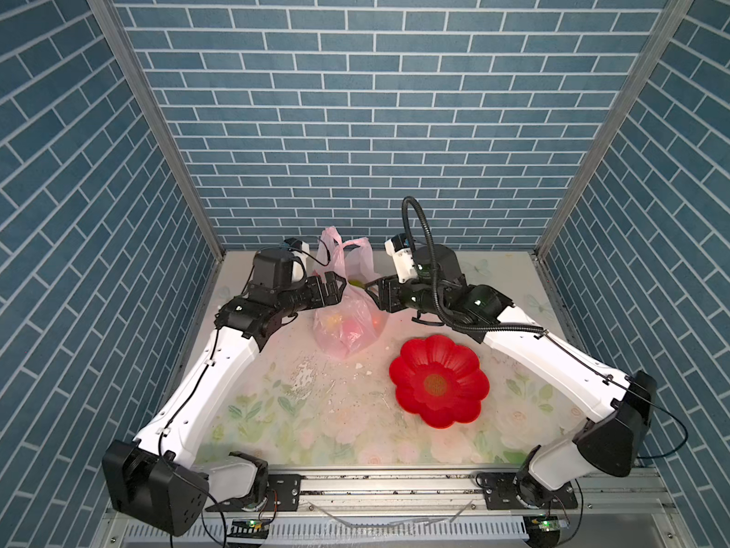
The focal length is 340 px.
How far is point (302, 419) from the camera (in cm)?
85.7
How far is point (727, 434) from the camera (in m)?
0.627
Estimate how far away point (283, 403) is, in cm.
88.0
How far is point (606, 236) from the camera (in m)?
0.940
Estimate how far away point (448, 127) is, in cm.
91.8
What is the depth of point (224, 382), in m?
0.472
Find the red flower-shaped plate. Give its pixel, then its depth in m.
(441, 381), 0.923 m
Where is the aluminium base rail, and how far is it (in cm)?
(400, 511), 73.6 cm
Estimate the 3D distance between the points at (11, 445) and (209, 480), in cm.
34.2
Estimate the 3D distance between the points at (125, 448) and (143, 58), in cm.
85.5
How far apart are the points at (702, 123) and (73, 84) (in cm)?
123.2
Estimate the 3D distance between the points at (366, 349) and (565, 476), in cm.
54.6
